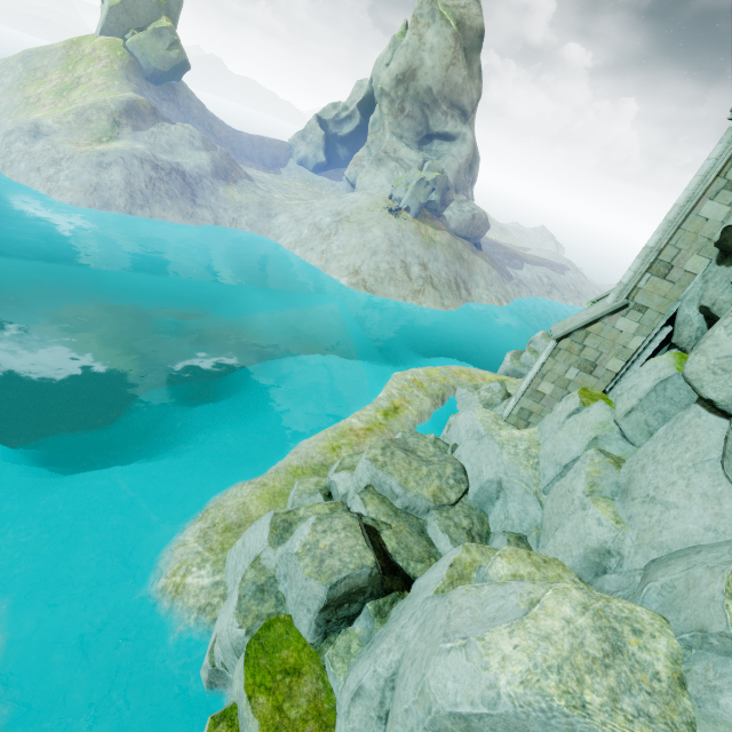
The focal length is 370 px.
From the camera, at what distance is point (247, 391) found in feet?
72.1

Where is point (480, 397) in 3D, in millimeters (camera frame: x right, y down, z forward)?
(6914, 1892, 22016)

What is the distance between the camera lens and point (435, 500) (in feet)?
34.3

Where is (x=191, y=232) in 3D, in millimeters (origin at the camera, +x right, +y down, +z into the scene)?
(-16858, -12879, 35375)

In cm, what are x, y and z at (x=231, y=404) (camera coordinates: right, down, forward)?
(-752, 214, 2048)

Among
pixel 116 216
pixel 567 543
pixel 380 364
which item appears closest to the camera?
pixel 567 543

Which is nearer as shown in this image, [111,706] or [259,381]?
[111,706]

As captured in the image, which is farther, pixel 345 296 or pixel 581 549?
pixel 345 296

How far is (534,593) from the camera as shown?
5109 millimetres

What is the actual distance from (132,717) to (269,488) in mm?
6709

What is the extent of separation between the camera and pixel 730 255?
8633mm

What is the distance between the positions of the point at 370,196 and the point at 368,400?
2895 centimetres

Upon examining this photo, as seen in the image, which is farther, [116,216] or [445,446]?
[116,216]

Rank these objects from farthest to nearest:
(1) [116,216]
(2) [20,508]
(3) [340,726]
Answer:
1. (1) [116,216]
2. (2) [20,508]
3. (3) [340,726]

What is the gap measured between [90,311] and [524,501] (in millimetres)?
32480

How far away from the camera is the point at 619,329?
35.7 ft

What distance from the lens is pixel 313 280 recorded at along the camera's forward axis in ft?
119

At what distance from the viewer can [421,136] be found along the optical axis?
4700 centimetres

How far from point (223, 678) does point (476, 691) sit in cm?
796

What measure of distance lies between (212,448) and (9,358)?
20.1 metres

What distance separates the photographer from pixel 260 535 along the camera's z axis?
367 inches

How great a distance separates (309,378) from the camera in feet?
74.8

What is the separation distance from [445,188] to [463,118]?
10992mm
